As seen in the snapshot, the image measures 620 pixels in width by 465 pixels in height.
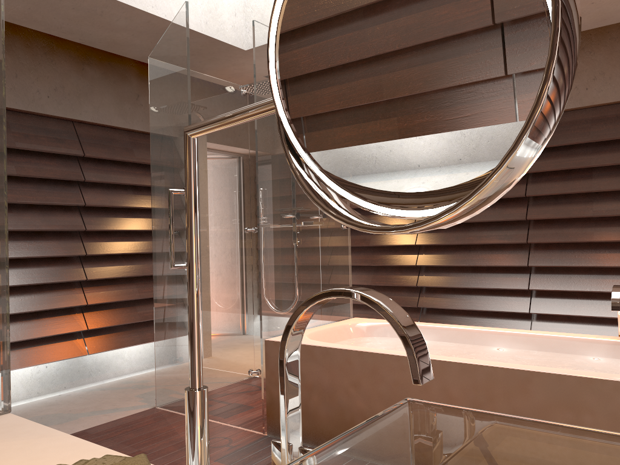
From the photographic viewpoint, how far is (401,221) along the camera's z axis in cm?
502

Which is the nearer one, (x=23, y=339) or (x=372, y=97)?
(x=372, y=97)

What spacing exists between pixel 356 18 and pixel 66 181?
4239mm

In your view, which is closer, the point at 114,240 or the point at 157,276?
the point at 157,276

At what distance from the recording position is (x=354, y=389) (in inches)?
98.3

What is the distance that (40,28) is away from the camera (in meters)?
3.63

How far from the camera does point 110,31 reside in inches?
146

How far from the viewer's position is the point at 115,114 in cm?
441

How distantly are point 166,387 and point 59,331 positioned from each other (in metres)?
1.30

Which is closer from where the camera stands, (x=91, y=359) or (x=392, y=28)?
(x=392, y=28)

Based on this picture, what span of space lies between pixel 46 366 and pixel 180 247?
199cm

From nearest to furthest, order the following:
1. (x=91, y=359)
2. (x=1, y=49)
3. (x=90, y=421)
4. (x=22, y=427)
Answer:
(x=22, y=427) → (x=1, y=49) → (x=90, y=421) → (x=91, y=359)

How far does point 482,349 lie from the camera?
9.33ft

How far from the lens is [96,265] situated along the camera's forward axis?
421 centimetres

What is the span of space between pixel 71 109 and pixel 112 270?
4.22ft

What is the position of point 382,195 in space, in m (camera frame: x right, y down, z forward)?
(0.04, -0.02, 0.32)

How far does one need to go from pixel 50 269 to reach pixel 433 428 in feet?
12.6

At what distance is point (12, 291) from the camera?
3720 mm

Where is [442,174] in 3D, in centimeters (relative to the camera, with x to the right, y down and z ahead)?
(7, -3, 30)

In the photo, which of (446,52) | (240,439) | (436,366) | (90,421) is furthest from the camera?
(90,421)

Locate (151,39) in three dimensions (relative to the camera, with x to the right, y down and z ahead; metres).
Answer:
(-1.15, -1.39, 3.87)

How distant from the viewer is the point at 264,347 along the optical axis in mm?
2846

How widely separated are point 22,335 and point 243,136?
2088 millimetres
